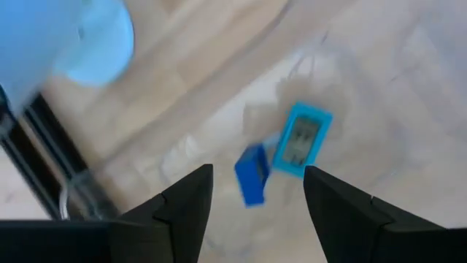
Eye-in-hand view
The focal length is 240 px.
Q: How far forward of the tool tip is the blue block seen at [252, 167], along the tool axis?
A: approx. 2.5 in
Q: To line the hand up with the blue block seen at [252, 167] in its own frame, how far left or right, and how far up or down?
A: right by 0.1 in, down by 1.2 in
